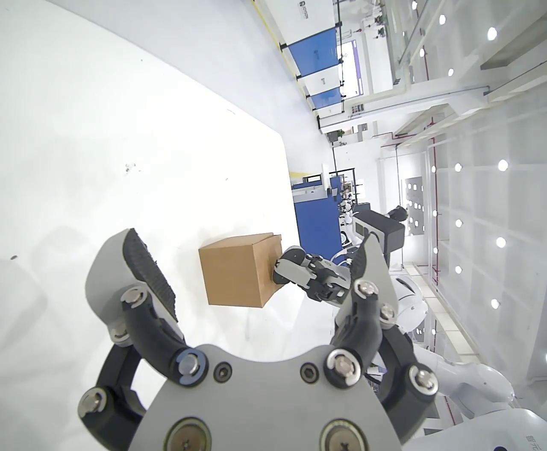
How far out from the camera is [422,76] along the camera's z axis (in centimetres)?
511.0

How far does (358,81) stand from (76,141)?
22.862ft

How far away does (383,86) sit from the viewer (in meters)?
5.148

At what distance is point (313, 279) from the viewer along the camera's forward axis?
0.862ft

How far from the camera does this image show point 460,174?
514.4cm

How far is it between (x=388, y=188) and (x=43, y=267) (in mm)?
7623

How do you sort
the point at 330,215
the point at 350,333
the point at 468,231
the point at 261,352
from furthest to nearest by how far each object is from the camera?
the point at 468,231 > the point at 330,215 > the point at 261,352 > the point at 350,333

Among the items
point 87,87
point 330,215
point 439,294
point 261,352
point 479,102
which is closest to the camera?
point 87,87

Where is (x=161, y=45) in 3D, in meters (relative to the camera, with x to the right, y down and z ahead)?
(-0.618, -1.098, 1.131)

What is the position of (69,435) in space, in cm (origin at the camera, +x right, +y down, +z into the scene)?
(-13.7, 14.2, 11.9)

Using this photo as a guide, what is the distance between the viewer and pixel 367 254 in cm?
10.6

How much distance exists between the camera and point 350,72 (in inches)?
207.76

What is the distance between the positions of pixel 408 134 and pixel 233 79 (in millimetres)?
6831

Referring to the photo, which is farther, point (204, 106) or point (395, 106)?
point (395, 106)

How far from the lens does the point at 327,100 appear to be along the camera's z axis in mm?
5250

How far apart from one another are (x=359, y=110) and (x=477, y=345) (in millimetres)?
6834

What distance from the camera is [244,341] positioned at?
1.165 ft

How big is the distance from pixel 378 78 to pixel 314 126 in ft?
6.654

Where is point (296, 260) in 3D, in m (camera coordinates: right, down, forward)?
(0.043, 0.042, 0.293)

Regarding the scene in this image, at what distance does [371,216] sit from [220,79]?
2.016 m

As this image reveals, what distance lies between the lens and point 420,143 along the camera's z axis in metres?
6.267

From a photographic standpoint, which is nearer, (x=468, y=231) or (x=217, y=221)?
(x=217, y=221)

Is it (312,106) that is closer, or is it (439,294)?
(312,106)
